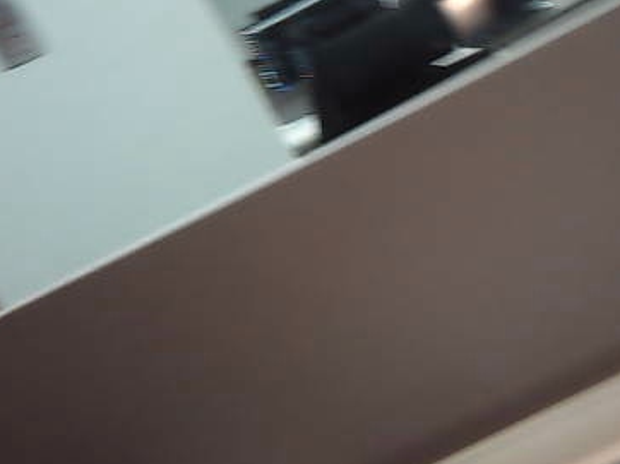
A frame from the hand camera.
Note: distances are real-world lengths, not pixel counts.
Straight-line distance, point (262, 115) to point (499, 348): 1.84m.
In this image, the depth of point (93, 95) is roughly 2.14m.
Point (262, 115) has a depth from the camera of 2.43m.
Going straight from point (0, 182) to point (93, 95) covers 0.33m.
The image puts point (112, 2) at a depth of 2.20m.
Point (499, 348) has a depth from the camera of 0.68m.
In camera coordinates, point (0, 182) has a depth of 1.99m.
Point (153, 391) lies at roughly 0.70m from the camera.
